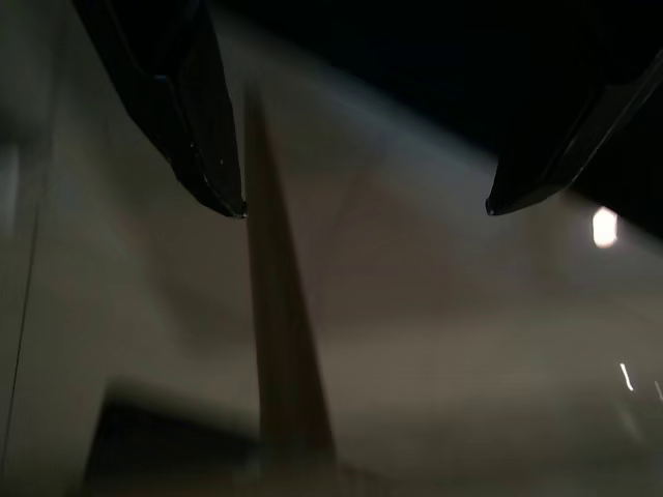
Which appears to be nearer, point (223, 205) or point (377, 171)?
point (223, 205)

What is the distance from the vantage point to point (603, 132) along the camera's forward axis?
7.6cm

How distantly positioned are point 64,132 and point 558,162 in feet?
3.118

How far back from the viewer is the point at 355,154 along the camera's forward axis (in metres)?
0.808

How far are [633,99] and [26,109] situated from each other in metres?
1.009

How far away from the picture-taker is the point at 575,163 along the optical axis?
8.4cm

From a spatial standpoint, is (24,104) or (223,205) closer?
(223,205)

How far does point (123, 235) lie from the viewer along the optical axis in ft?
2.897

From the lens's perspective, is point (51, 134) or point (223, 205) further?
point (51, 134)

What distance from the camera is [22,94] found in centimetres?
79.0

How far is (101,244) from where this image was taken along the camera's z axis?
0.893 metres

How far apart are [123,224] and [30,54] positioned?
13.95 inches

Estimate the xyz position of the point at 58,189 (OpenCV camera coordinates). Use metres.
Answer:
(-0.567, -0.138, 0.846)

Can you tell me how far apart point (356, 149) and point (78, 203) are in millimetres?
592

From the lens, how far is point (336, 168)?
2.701 ft

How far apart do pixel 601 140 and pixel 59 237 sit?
1032 millimetres

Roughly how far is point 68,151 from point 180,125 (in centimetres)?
91.6

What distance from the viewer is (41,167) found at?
82.6 centimetres

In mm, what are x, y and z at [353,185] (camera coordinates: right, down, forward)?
(45, -144, 840)

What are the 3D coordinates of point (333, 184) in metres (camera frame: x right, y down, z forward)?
(0.003, -0.146, 0.840)

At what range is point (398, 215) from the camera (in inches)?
34.16
